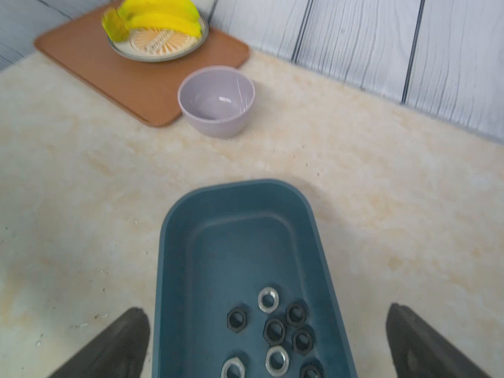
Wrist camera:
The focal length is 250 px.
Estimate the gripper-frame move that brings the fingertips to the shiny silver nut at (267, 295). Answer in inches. left 0.1 in, down 6.5 in, forward 5.3 in
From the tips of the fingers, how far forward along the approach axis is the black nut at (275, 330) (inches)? approximately 4.2 in
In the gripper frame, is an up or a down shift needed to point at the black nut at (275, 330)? down
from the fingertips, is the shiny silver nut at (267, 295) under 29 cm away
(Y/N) Y
